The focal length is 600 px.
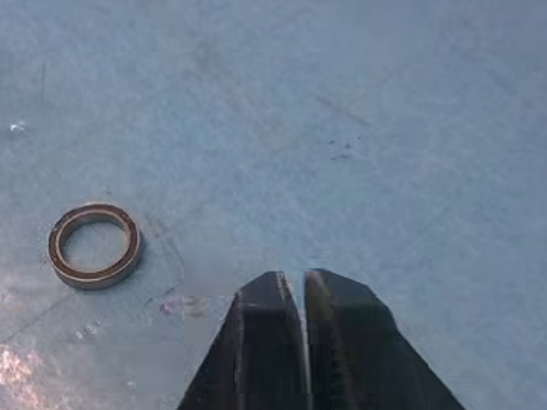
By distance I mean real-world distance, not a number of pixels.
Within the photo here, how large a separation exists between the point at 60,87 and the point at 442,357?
11.0 centimetres

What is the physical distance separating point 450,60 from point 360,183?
0.162ft

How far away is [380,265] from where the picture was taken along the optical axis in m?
0.127

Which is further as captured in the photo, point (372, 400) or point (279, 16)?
point (279, 16)

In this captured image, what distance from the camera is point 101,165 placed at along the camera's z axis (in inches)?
5.48

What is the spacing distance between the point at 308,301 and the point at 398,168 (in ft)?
0.217

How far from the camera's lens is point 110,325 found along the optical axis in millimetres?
119

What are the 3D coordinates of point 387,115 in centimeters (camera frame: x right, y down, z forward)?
(2.8, -2.2, 15.4)

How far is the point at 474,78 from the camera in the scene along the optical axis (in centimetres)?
16.4

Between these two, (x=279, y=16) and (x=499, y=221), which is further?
(x=279, y=16)

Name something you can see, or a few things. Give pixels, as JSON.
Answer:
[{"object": "small dark ring", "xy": [95, 244]}]

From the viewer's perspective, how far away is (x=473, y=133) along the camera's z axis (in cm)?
15.4

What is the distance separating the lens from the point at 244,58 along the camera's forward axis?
161 millimetres

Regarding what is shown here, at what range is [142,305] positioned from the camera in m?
0.121

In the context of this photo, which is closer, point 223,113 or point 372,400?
point 372,400

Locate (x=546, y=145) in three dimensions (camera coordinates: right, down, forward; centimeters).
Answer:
(6.7, -1.5, 15.4)

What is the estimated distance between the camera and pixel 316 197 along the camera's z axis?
0.138m
